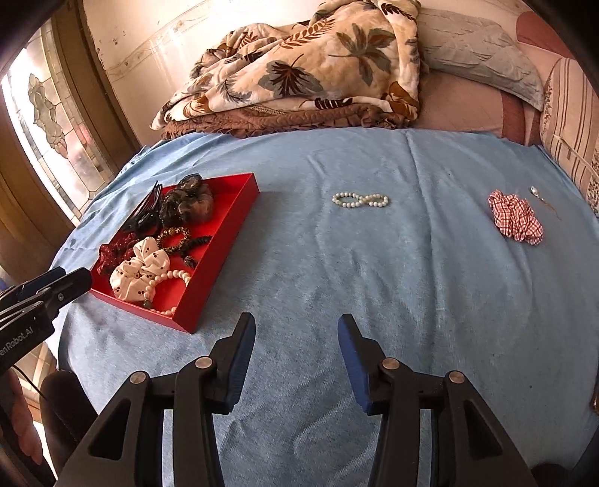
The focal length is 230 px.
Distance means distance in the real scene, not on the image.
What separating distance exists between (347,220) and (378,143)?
22.9 cm

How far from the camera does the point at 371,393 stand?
65 millimetres

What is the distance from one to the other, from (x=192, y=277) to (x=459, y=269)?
0.270 m

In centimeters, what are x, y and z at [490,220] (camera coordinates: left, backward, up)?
(-25.3, -21.5, 5.1)

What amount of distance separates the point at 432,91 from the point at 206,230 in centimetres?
57.2

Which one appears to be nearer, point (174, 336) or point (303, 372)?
point (303, 372)

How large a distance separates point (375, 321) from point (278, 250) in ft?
0.432

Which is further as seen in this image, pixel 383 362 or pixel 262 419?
pixel 262 419

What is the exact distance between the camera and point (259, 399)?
0.517 ft

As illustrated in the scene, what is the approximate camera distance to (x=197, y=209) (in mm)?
306

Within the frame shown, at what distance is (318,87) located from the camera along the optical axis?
1.301ft

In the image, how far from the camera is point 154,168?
21.97 inches

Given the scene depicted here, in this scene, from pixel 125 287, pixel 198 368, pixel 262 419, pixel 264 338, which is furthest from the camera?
pixel 125 287

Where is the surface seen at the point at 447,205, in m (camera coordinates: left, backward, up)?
(-0.201, -0.249, 0.071)

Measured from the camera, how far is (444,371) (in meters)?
0.140

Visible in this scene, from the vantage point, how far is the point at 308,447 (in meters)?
0.127

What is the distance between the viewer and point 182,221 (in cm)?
31.3
